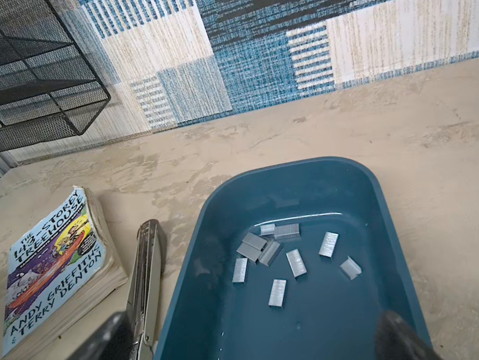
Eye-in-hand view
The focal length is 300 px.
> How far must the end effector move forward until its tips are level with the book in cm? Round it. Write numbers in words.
Twenty centimetres.
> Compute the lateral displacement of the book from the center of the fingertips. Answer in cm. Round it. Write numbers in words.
Left by twenty-two centimetres.
